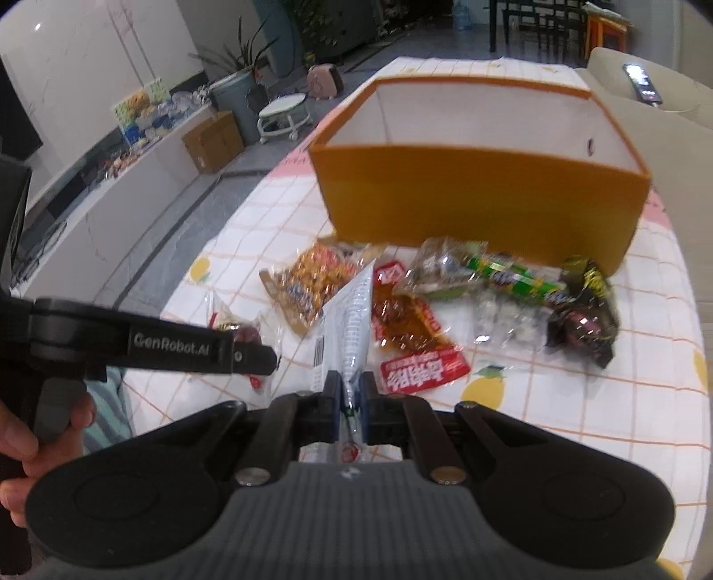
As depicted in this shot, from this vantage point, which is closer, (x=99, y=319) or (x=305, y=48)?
(x=99, y=319)

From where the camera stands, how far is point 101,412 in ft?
0.773

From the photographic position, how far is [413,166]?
24.8cm

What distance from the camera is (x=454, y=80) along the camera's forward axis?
34.2 cm

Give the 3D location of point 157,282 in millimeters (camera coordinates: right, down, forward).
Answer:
(-727, -68, 1098)

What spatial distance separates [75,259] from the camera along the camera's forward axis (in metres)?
1.054

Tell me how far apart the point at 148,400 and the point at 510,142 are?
1.762 ft

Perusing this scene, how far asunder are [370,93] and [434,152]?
0.215 meters

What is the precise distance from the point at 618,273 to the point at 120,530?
0.374 meters

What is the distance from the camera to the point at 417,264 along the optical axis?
0.263 meters

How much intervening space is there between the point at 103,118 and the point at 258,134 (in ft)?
2.939

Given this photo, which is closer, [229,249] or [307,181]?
[229,249]

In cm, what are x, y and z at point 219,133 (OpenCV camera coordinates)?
(-67.6, -85.3, 146.6)

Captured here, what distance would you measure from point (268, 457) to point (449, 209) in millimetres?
255

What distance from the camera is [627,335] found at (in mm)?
213

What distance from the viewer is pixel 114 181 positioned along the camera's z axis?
118.0cm

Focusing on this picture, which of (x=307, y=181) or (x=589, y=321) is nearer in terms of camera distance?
(x=589, y=321)

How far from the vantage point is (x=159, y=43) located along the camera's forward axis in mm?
1265

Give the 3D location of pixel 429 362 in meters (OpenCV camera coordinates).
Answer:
(0.057, 0.045, 0.240)

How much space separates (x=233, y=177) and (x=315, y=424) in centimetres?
158.6

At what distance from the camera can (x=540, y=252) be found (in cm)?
26.6

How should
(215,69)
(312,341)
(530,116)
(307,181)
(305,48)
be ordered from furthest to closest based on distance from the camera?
1. (305,48)
2. (215,69)
3. (307,181)
4. (530,116)
5. (312,341)

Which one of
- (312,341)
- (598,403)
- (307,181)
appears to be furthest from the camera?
(307,181)
